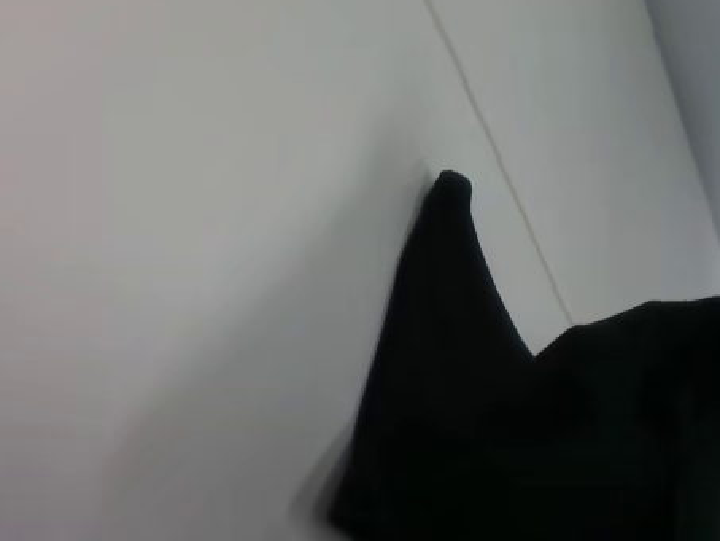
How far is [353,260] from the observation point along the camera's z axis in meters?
0.27

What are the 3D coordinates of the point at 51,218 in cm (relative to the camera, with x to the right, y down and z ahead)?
(-5.2, -0.9, 16.7)

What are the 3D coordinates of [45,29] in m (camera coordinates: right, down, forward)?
(-0.056, -0.043, 0.178)

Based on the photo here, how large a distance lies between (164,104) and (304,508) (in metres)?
0.09

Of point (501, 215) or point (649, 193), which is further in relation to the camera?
point (649, 193)

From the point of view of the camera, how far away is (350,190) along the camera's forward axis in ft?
0.90

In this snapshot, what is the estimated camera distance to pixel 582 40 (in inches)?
24.21

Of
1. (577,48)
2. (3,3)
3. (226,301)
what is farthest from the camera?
(577,48)

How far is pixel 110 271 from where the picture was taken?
0.18m

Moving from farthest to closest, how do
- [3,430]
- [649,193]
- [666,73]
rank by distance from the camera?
[666,73]
[649,193]
[3,430]

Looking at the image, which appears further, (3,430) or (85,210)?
(85,210)

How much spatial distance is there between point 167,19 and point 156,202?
1.78 inches

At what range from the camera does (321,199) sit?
0.26 meters

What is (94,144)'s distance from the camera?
18.2 cm

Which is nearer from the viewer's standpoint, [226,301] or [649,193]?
[226,301]

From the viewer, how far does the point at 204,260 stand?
0.666 ft

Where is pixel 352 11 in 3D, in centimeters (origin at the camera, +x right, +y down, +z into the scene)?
(-0.2, -8.0, 30.7)

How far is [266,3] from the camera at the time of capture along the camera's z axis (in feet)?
0.84

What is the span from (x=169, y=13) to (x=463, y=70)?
7.68 inches

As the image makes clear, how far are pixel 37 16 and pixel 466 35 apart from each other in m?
0.25

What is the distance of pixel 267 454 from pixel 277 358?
0.02m

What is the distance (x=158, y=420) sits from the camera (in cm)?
17.8

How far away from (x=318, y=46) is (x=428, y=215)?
67 millimetres
